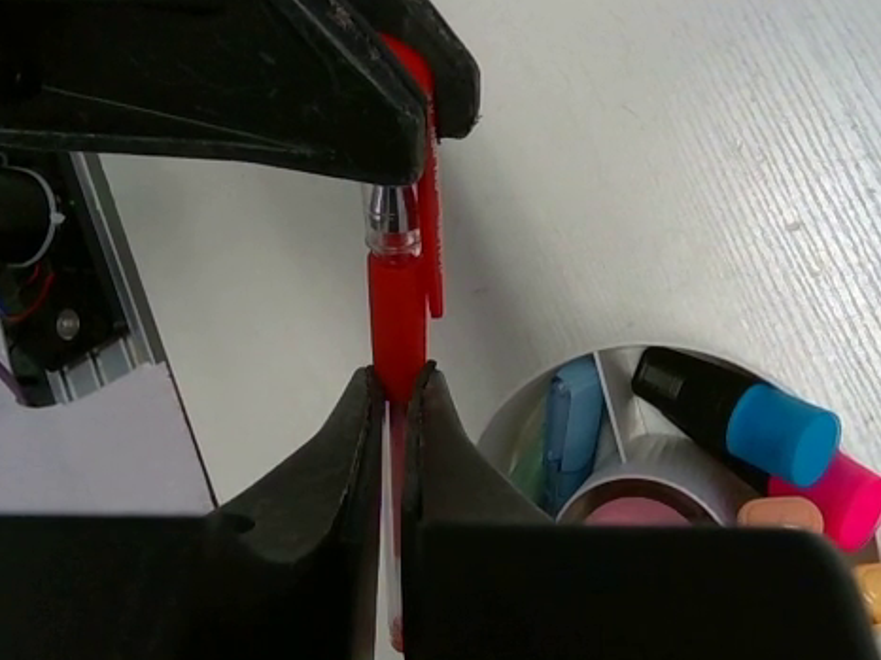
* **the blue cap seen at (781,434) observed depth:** 9.2 inches.
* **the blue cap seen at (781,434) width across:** 1.4 inches.
